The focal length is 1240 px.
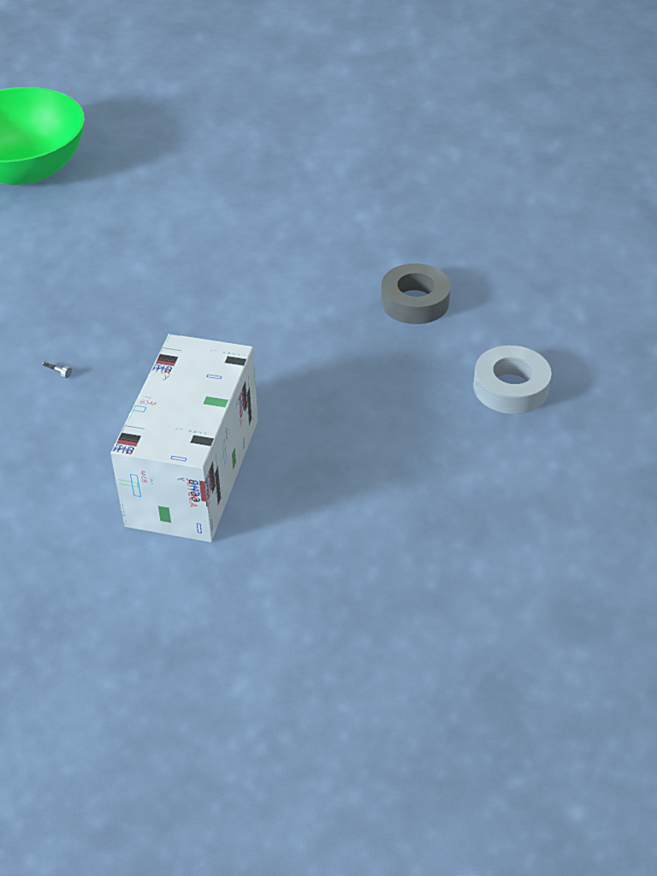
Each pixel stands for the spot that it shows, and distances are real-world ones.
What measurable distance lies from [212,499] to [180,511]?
0.024m

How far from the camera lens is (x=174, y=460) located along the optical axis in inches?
32.77

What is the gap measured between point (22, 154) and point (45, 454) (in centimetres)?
41.5

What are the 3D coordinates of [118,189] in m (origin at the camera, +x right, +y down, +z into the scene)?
(-0.202, -0.239, 1.189)

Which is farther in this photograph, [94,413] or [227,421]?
[94,413]

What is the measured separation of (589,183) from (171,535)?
0.570 m

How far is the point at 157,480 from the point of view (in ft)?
2.780

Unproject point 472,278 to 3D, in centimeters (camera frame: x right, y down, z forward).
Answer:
(12.7, -14.1, 109.2)

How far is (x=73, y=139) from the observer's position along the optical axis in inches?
45.84

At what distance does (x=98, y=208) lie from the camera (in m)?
1.168

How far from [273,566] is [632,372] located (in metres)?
0.348

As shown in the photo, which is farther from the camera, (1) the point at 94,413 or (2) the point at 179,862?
(1) the point at 94,413

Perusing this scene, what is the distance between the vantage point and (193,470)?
0.831 meters

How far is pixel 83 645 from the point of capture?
82.3 cm

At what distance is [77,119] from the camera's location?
47.52 inches

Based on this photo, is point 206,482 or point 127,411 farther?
point 127,411

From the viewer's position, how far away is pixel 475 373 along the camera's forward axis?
38.69 inches

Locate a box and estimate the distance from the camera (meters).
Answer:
(186,437), 0.847 meters
